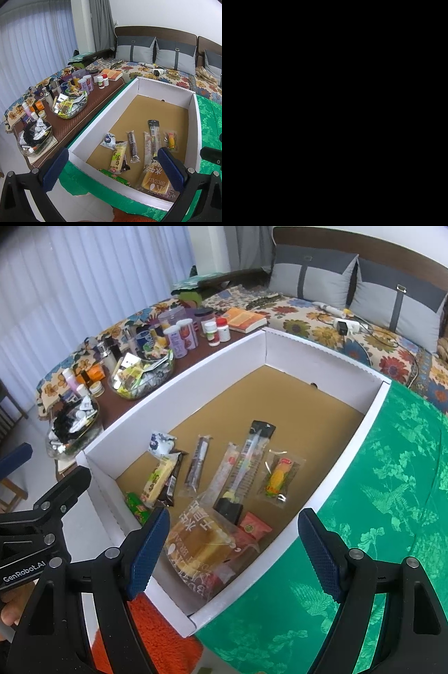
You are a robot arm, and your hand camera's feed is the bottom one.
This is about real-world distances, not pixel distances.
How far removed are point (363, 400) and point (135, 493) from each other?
466 mm

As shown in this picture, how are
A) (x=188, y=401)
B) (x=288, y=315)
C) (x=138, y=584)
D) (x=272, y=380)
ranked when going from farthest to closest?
(x=288, y=315) > (x=272, y=380) > (x=188, y=401) > (x=138, y=584)

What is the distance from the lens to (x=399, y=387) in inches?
15.77

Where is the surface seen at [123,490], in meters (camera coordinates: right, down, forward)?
(-0.184, 0.073, 0.353)

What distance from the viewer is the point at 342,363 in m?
0.334

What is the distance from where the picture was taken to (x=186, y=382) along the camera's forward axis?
0.372 meters

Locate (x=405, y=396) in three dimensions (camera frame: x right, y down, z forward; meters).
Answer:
(0.464, -0.141, 0.381)

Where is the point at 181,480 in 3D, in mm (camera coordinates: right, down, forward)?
(-71, 50, 345)

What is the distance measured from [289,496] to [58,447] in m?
0.627

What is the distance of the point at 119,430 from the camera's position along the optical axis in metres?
0.325

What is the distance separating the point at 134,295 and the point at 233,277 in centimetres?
168.4

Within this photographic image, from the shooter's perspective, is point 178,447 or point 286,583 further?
point 178,447

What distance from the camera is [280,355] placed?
0.447 m

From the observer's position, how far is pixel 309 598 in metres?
0.216

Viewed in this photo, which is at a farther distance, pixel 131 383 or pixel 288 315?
pixel 288 315

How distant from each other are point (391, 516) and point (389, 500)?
2.9 centimetres

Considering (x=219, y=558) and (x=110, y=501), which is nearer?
(x=219, y=558)

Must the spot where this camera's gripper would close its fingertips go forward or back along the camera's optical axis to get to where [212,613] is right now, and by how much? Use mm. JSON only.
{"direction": "forward", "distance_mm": 22}

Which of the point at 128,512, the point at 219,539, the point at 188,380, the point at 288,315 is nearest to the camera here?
the point at 219,539

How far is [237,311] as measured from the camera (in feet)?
2.751

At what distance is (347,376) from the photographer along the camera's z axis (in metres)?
0.345

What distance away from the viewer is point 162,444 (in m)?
0.359

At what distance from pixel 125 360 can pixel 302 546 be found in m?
0.730

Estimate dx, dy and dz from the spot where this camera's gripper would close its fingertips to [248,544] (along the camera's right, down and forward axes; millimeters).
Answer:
(19, 58, 72)

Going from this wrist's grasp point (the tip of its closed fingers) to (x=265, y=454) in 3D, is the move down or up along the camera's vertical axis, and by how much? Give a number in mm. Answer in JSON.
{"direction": "up", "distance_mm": 32}

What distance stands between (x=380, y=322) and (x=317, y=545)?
124.6cm

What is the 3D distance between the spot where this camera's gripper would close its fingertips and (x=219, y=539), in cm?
9.2
